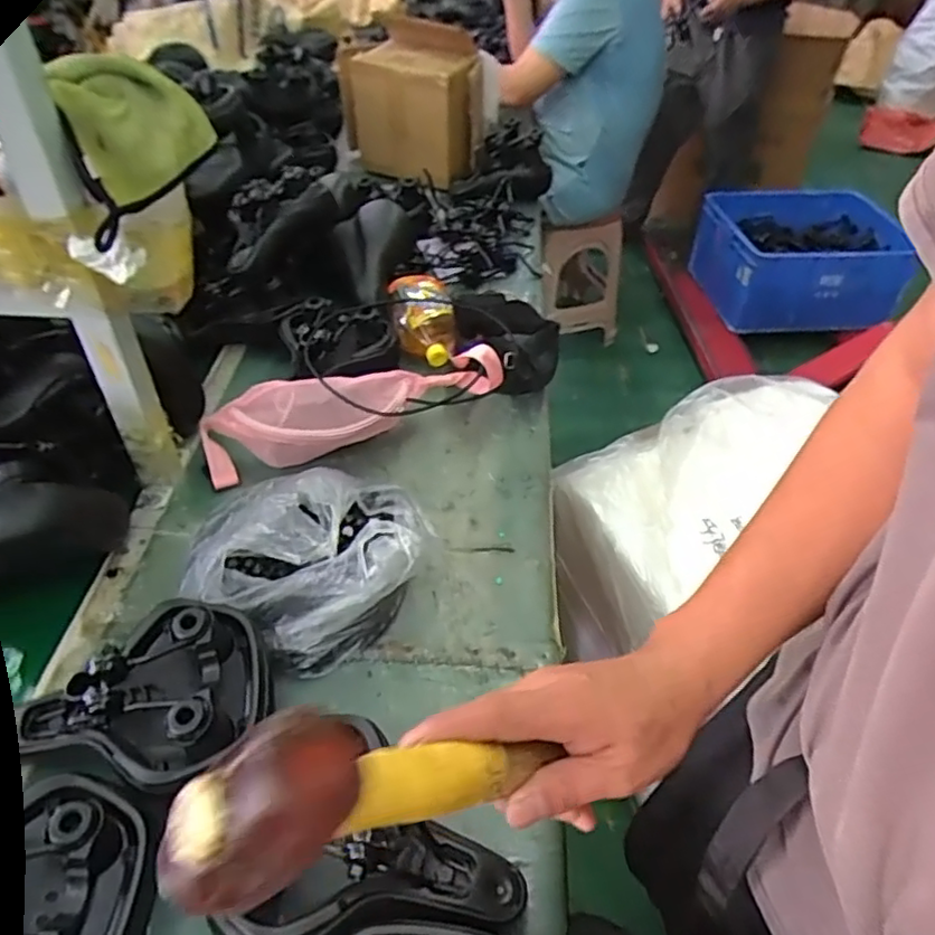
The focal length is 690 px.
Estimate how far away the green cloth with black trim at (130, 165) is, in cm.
70.4
